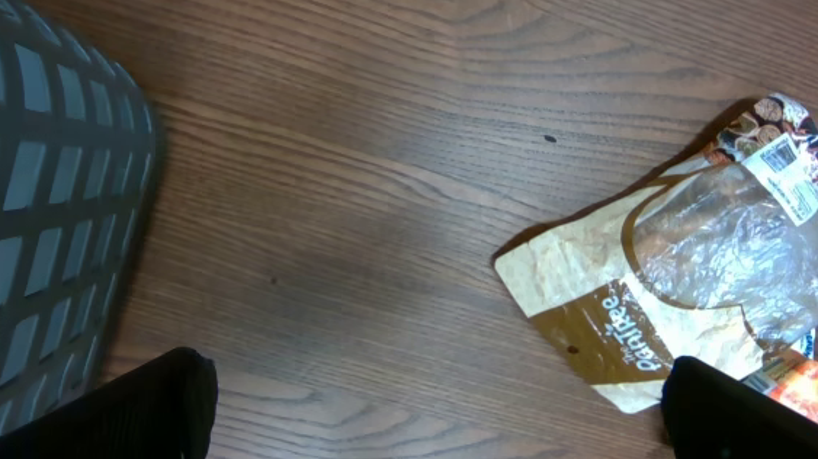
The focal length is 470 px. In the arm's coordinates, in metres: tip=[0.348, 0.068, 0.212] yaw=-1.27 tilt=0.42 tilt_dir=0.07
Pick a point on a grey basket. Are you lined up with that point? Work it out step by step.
Grey basket: at (64, 130)
Going straight down, the gripper lands at: (401, 243)
Offset right in the image ~ -0.135 m
Offset up in the image ~ 0.060 m
Image right, in the arm's axes = (cos(yaw), sin(yaw)) = (cos(-1.27), sin(-1.27)) = (0.296, -0.955)
Image up, in the arm's axes = (-sin(yaw), cos(yaw)) = (0.955, 0.296)
Move = offset right * image right + offset up * image up = -0.135 * (0.296, -0.955) + 0.060 * (0.955, 0.296) = (0.017, 0.147) m
Target = tip + move = (0.348, 0.068) + (0.017, 0.147) = (0.365, 0.215) m
Distance to move = sqrt(0.017**2 + 0.147**2) = 0.148 m
Lined up (within 0.02 m)? 0.148 >= 0.02, so no
